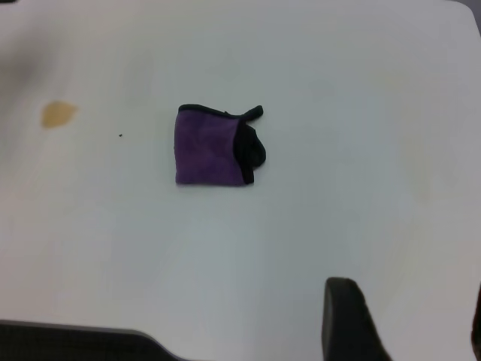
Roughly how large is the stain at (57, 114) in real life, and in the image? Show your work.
Actual size: about 4.1 cm
Edge pixels: (42, 114), (74, 114)
Apparent size = 74 - 42 = 32 px
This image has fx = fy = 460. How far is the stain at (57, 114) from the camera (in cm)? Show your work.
Distance = focal length * actual size / apparent size = 460 * 4.1 / 32 = 58.9 cm
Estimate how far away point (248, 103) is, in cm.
62.9
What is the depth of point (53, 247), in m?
0.508
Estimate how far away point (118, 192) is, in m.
0.547
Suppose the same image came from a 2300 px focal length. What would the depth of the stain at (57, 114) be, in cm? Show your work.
Distance = focal length * actual size / apparent size = 2300 * 4.1 / 32 = 294.7 cm
